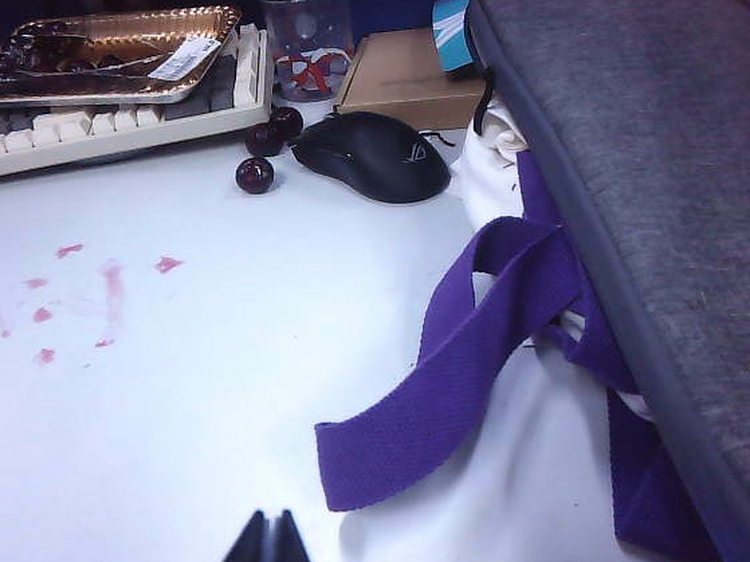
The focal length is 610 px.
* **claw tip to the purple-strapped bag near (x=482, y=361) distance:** 13.6cm
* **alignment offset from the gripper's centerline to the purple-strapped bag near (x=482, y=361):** 6.1cm to the right, 5.6cm down
